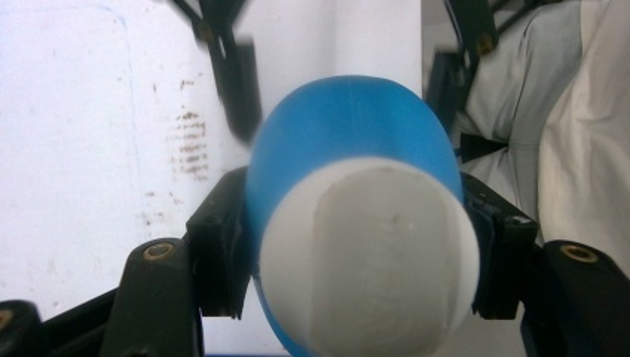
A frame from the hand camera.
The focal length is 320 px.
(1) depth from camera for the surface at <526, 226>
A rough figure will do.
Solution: 7 cm
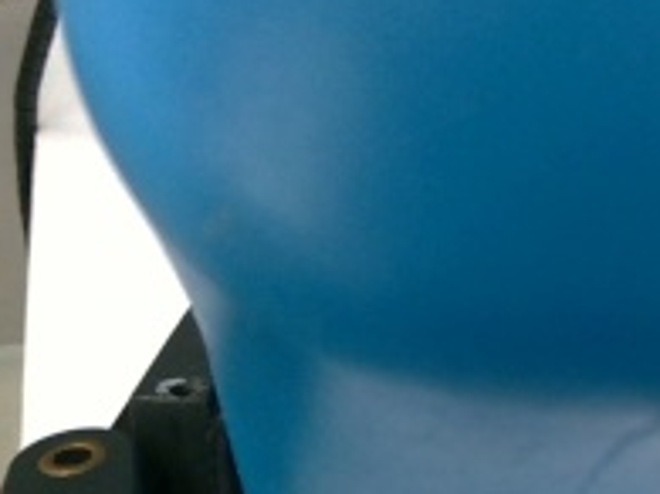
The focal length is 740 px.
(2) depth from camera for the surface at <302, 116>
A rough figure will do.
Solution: 4 cm
